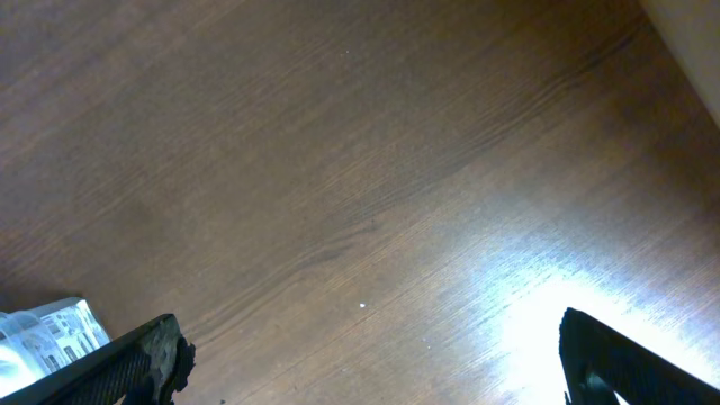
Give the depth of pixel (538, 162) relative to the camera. 0.388 m
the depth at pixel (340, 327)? 0.387 m
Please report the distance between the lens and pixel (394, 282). 0.388 m
